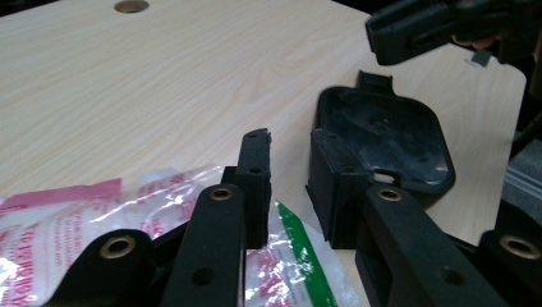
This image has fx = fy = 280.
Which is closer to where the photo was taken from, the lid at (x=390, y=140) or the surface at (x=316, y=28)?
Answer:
the lid at (x=390, y=140)
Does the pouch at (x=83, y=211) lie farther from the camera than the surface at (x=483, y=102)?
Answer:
no
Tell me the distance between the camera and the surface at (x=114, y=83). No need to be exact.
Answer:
around 30 cm
